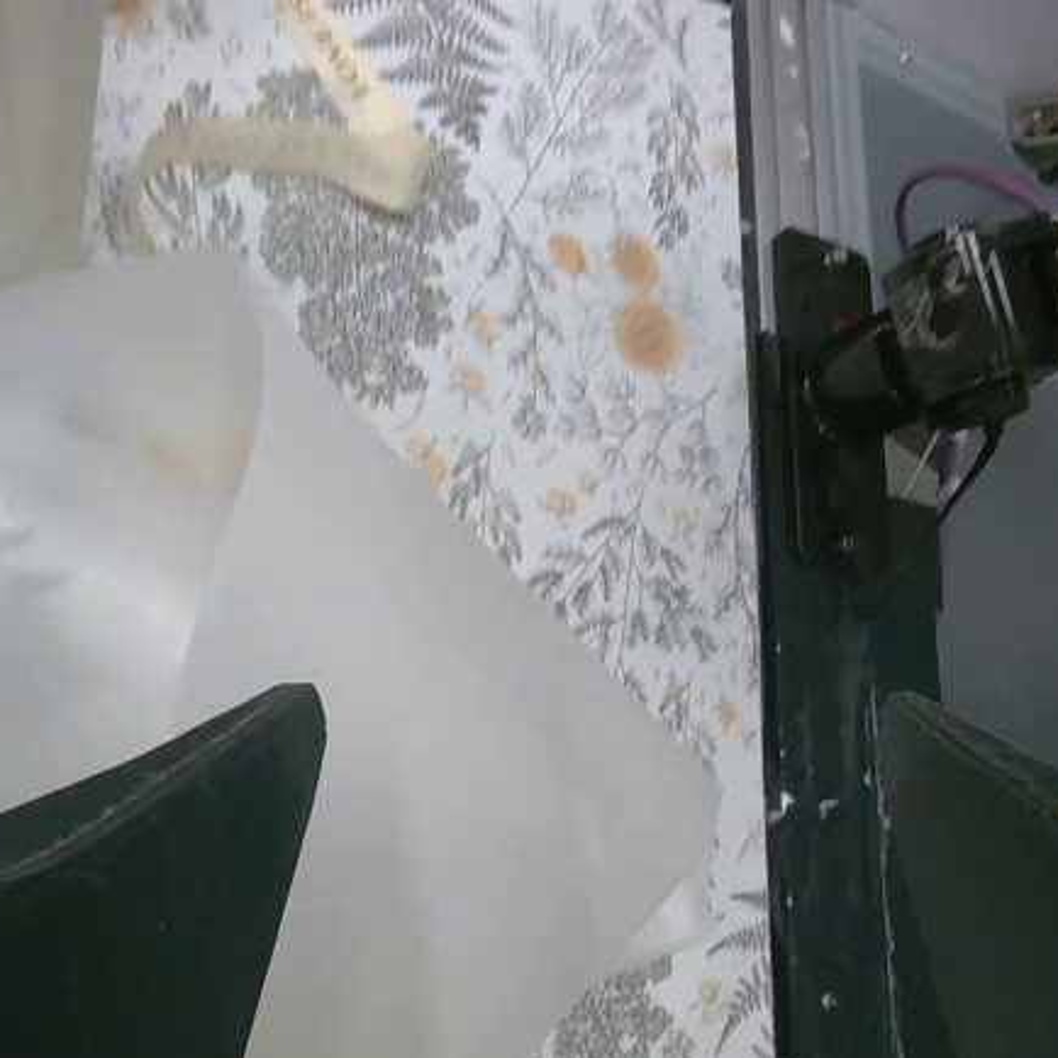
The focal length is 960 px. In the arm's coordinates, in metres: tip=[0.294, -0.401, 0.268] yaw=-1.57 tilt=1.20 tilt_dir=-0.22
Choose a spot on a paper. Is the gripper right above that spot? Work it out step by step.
Paper: at (286, 635)
Spot straight below the gripper: (268, 788)
Error right in the image: about 0.001 m
Error up in the image: about 0.058 m
Image right, in the arm's axes = (cos(yaw), sin(yaw)) = (cos(-1.57), sin(-1.57)) = (0.001, -1.000)
Image up, in the arm's axes = (-sin(yaw), cos(yaw)) = (1.000, 0.001)
Move = error right * image right + error up * image up = 0.001 * (0.001, -1.000) + 0.058 * (1.000, 0.001) = (0.058, -0.001) m
Target = tip + move = (0.294, -0.401) + (0.058, -0.001) = (0.352, -0.402) m
Distance to move = sqrt(0.058^2 + (-0.001)^2) = 0.058 m
Lined up (within 0.02 m)? 0.058 >= 0.02, so no
